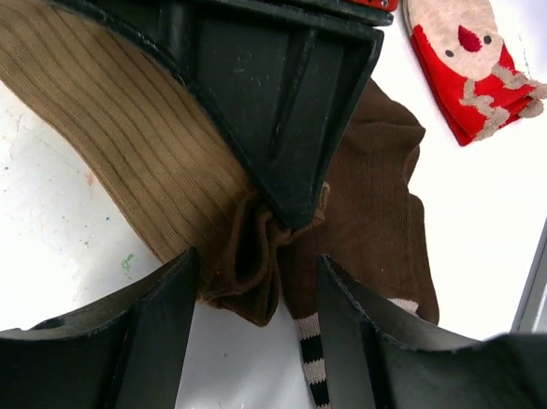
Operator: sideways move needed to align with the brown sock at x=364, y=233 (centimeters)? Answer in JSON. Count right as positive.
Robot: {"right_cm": 5.5}
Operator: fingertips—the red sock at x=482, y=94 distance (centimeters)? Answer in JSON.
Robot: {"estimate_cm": 19.9}
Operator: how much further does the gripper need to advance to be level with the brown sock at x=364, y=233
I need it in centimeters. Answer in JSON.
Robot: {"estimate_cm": 3.6}
